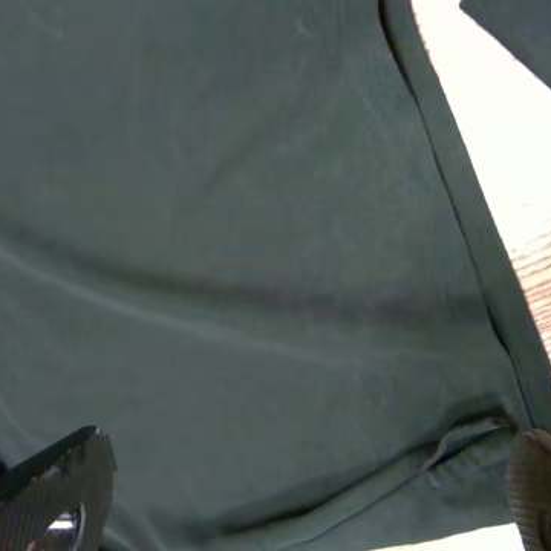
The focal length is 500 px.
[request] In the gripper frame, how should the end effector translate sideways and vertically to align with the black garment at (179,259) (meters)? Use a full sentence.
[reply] To line the gripper up with the black garment at (179,259) in its own frame, it should move 0.074 metres left and 0.037 metres down.
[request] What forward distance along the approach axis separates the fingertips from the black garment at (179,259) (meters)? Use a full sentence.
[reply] Ignoring sideways offset, the black garment at (179,259) is ahead of the fingertips along the gripper's axis by 0.185 metres.
